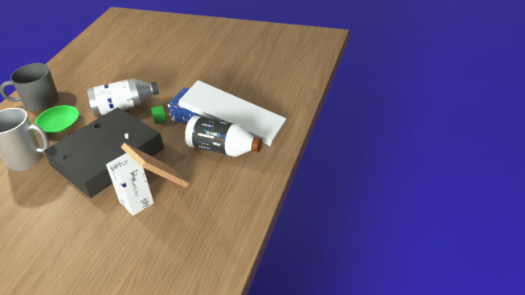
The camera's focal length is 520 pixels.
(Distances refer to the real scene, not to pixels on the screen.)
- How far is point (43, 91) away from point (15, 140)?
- 0.220 metres
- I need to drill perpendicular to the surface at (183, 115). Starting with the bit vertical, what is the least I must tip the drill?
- 90°
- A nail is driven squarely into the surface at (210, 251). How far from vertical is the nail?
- 0°
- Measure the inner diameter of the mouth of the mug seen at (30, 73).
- 0.085 metres
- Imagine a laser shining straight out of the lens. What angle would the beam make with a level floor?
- 41°
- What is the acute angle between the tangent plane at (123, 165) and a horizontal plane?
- 0°
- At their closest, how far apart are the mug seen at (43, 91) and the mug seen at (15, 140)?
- 0.132 metres
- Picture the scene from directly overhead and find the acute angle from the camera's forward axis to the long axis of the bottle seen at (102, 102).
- 76°
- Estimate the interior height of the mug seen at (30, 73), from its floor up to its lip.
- 0.074 metres
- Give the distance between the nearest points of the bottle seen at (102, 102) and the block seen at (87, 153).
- 0.022 metres
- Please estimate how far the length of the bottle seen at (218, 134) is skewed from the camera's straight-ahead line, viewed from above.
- 65°
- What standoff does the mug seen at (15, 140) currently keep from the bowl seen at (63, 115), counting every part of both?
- 0.035 metres
